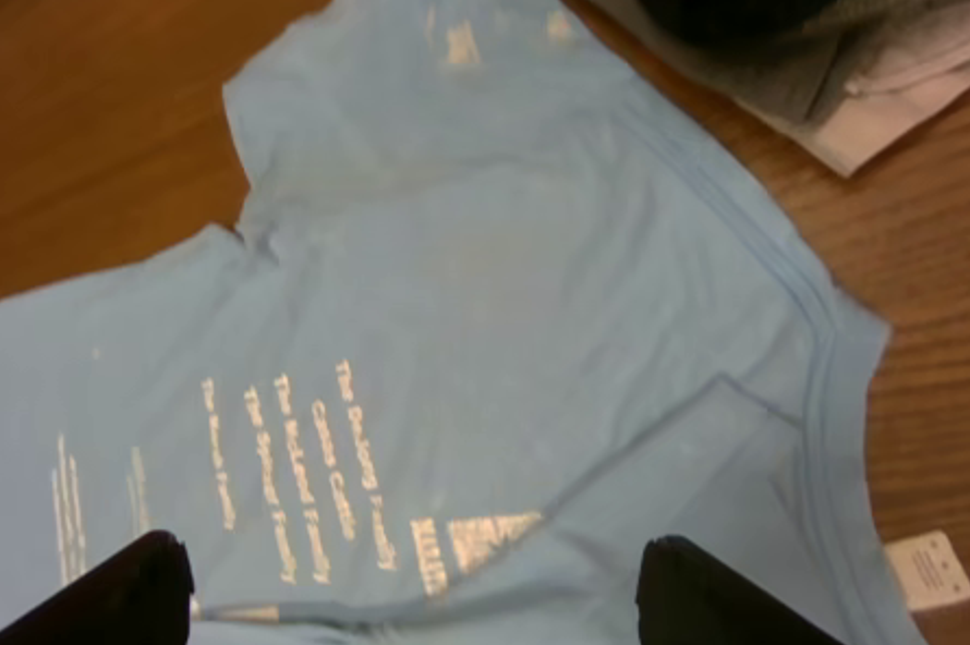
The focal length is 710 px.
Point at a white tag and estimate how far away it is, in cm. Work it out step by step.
Location: (929, 574)
Edges: (917, 537), (943, 604)
Size in the image = √((943 − 917)² + (604 − 537)²) = 72 px
Real size ≈ 2.7 cm
Depth = focal length × real size / size in the image = 710 × 2.7 / 72 = 26.6 cm
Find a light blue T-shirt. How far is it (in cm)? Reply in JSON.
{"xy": [508, 360], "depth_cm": 35.1}
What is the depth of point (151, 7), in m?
0.469
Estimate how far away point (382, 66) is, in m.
0.397
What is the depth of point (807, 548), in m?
0.297
